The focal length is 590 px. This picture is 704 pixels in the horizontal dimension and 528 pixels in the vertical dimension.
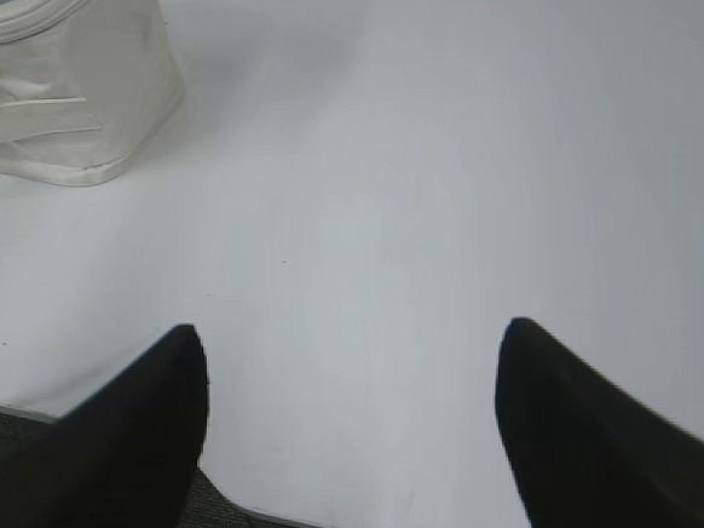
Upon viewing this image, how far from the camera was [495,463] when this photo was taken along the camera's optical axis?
0.290m

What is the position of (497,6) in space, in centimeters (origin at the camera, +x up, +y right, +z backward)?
(21.3, 12.1, -48.7)

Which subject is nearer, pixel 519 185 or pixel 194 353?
pixel 194 353

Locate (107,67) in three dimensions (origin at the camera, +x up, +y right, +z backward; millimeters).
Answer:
(110, -137, -333)

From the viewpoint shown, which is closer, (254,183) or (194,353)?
(194,353)

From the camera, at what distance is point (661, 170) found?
383 millimetres

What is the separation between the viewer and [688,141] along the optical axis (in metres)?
0.396

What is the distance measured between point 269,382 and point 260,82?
0.239 m

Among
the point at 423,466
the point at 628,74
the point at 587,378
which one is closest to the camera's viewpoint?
the point at 587,378

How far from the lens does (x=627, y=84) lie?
42.9 cm

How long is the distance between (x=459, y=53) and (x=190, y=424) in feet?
1.352

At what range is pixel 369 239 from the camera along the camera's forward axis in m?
0.364

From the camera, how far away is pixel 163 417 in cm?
9.7

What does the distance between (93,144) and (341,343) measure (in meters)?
0.197

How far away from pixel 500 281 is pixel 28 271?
0.282 m

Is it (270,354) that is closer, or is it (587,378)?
(587,378)

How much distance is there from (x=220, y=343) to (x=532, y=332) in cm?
24.8

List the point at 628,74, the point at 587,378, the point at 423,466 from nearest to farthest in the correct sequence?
1. the point at 587,378
2. the point at 423,466
3. the point at 628,74

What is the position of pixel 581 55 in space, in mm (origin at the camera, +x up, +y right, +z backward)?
(159, 175, -449)

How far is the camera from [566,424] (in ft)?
0.292

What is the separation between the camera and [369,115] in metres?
0.424

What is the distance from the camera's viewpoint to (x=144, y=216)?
382 millimetres

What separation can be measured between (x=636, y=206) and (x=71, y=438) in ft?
1.194
